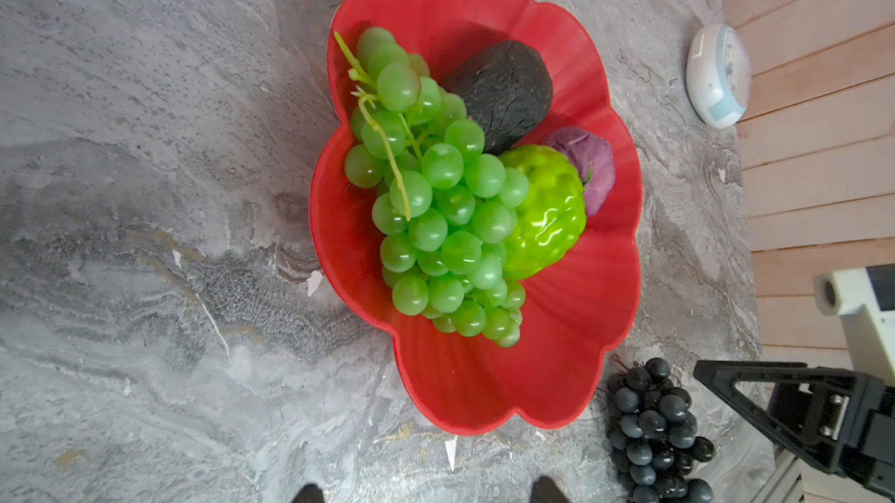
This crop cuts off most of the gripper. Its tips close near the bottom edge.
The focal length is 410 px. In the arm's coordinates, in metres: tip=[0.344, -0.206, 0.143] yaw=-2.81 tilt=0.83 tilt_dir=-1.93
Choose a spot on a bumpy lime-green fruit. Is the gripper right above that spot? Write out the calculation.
Bumpy lime-green fruit: pixel (549, 225)
Going straight down, the gripper lands at: (280, 408)
Gap right in the image ≈ 0.114 m
Gap up in the image ≈ 0.085 m
Image right, in the arm's axes = (cos(yaw), sin(yaw)) = (cos(-2.81), sin(-2.81)) = (-0.946, -0.326)
Image up, in the arm's axes = (-sin(yaw), cos(yaw)) = (0.326, -0.946)
Move = gap right * image right + gap up * image up = 0.114 * (-0.946, -0.326) + 0.085 * (0.326, -0.946) = (-0.080, -0.118) m
New position = tip + move = (0.344, -0.206) + (-0.080, -0.118) = (0.264, -0.324) m
Distance to move = sqrt((-0.080)^2 + (-0.118)^2) = 0.143 m
Lined up (within 0.02 m)? 0.143 >= 0.02, so no
